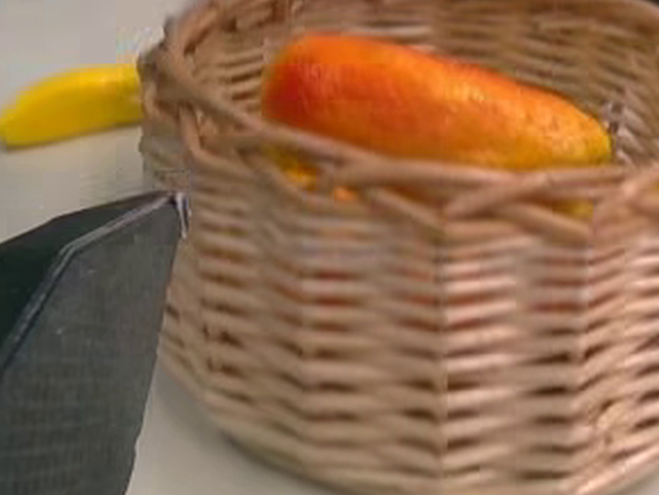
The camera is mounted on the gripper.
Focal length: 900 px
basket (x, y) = [466, 312]
